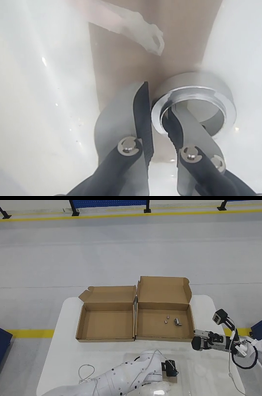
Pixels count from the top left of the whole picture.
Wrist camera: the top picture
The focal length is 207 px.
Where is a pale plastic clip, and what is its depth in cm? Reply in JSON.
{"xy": [124, 22], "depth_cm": 10.2}
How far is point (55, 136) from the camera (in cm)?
16.7
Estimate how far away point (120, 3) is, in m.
0.10
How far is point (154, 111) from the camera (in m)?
0.13
